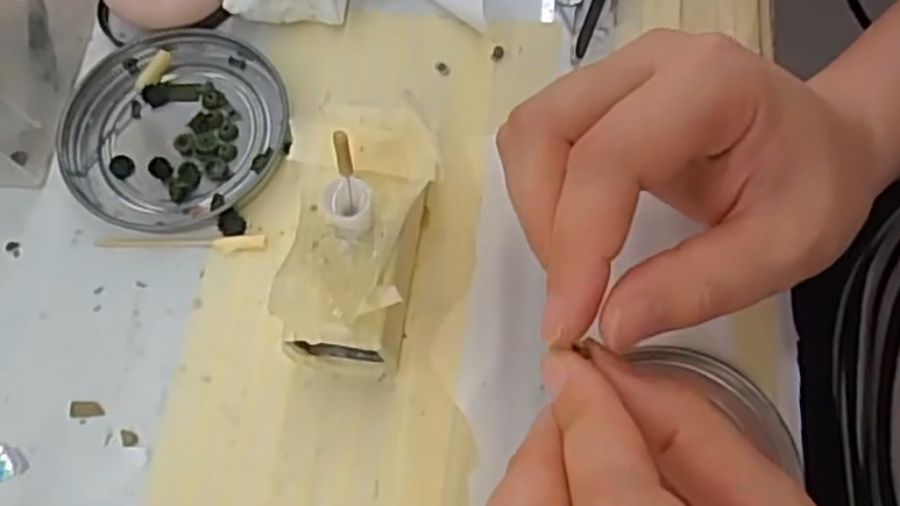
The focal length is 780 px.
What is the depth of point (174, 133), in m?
0.28
